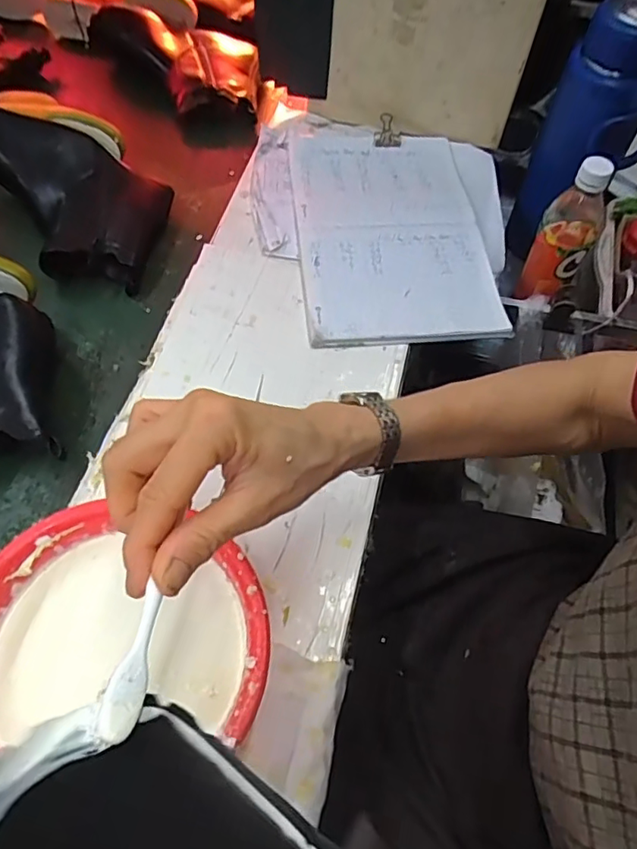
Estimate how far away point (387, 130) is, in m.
0.694
